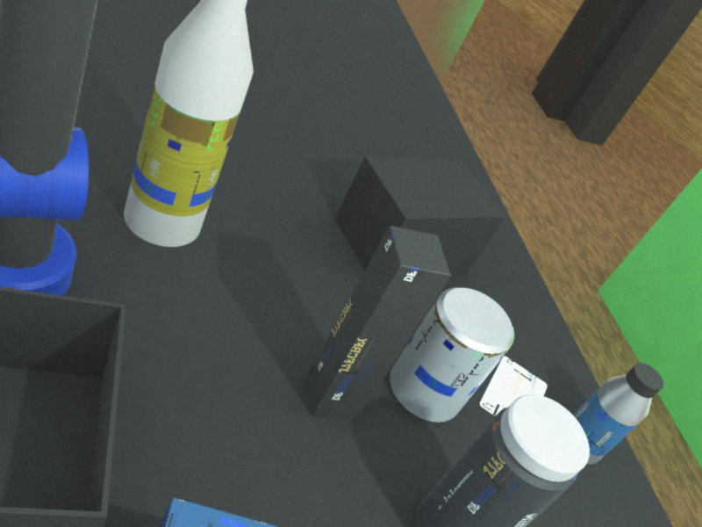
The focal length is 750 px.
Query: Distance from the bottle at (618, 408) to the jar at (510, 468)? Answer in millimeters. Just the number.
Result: 222
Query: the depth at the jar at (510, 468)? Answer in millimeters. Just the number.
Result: 500
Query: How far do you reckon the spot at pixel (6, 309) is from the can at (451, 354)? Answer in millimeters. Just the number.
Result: 344
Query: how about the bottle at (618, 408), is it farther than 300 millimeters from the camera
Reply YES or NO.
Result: YES
